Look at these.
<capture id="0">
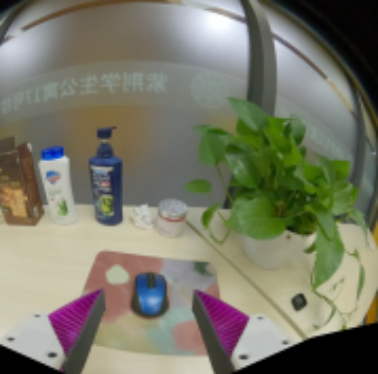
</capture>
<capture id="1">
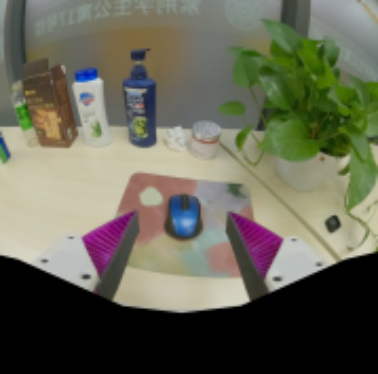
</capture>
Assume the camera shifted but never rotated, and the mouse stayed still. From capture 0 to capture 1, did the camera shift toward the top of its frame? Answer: No.
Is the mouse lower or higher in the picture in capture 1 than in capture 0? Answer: Higher.
